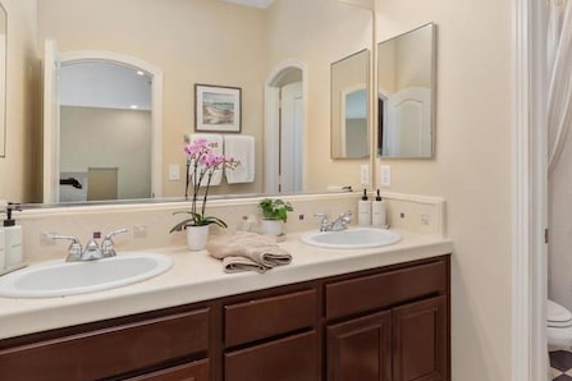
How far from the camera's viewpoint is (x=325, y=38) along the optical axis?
215cm

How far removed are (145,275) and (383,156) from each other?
149 centimetres

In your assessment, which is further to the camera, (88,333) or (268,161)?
(268,161)

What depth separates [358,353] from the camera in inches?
60.3

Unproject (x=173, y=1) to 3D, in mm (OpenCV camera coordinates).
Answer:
(-531, -904, 1756)

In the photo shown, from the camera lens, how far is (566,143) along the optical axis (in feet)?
7.06

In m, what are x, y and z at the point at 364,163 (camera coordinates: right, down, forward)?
(0.50, -0.18, 2.26)

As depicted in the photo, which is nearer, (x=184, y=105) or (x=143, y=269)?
(x=143, y=269)

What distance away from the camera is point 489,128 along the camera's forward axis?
1.54 m

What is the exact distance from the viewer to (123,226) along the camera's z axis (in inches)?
63.8

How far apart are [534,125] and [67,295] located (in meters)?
1.73

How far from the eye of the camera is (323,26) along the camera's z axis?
213 cm

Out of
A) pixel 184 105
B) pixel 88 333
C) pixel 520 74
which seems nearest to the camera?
pixel 88 333

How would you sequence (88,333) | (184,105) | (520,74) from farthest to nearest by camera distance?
(184,105)
(520,74)
(88,333)

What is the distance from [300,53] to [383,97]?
0.57 metres

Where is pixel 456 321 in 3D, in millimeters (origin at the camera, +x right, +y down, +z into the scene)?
(841, 641, 1773)

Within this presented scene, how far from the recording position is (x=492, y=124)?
60.3 inches

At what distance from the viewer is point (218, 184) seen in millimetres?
1871

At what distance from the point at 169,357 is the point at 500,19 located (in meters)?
1.81

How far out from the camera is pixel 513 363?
1501mm

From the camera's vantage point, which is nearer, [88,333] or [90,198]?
[88,333]

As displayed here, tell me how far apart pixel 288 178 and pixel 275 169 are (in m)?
0.09

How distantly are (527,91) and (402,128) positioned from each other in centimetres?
73
